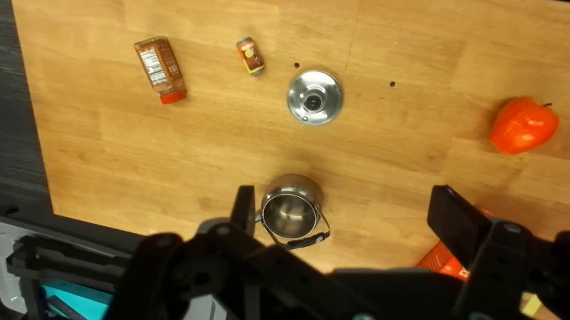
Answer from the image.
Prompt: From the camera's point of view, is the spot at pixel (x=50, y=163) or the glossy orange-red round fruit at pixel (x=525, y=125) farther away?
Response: The spot at pixel (x=50, y=163)

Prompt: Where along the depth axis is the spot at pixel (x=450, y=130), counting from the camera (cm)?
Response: About 54.8 centimetres

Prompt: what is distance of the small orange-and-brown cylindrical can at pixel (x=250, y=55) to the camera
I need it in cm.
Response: About 52.4 centimetres

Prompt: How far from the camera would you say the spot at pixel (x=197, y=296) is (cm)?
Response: About 11.4 centimetres

